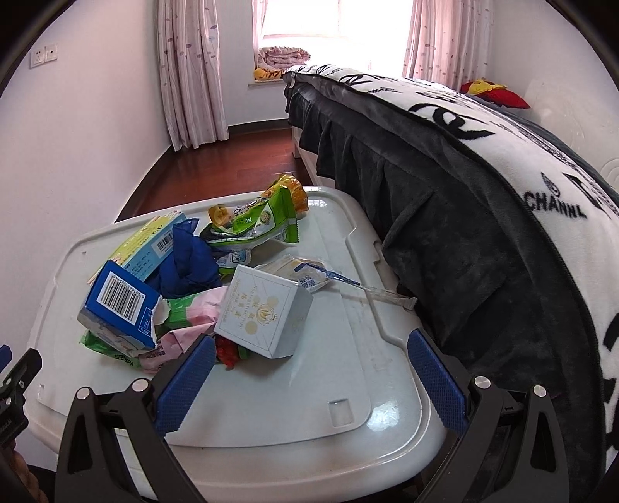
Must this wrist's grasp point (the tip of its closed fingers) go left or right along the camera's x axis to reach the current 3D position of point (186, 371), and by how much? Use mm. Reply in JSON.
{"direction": "left", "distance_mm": 50}

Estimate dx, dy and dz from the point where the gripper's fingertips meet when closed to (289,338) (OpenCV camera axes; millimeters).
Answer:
(-21, 24, 68)

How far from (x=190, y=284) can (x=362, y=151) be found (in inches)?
12.45

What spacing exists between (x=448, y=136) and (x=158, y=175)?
5.597 feet

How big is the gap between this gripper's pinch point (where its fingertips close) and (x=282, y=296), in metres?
0.06

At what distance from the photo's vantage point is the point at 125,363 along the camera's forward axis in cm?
20.5

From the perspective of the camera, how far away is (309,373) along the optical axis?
0.712ft

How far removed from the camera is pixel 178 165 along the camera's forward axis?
1.42 meters

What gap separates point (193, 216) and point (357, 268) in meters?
0.30

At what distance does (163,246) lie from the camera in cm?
23.3

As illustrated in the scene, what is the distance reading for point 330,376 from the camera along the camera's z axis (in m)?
0.21

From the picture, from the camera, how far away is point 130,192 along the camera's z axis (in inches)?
38.84

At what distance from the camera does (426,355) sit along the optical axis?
0.289 ft

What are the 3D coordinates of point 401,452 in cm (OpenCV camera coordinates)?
(8.1, 16.7, 15.5)

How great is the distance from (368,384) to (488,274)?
0.497ft

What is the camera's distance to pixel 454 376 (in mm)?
68

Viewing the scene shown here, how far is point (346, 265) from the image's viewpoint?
1.021 ft

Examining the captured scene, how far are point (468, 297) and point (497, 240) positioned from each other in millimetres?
62

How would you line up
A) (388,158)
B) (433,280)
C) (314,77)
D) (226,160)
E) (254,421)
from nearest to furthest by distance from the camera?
(254,421)
(433,280)
(388,158)
(314,77)
(226,160)

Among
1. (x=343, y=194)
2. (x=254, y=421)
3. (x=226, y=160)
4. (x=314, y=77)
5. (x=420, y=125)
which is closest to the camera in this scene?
(x=254, y=421)

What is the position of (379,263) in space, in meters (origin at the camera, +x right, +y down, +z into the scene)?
(0.088, -0.006, 0.304)

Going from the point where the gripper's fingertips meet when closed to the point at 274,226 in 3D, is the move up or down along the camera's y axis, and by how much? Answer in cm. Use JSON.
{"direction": "up", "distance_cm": 8.5}

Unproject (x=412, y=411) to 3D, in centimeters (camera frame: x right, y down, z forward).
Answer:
(9.7, 13.9, 18.5)

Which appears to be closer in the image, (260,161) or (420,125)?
(420,125)

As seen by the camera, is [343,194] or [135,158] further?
[135,158]

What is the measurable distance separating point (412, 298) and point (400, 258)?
0.164ft

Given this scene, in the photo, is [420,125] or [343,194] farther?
[343,194]
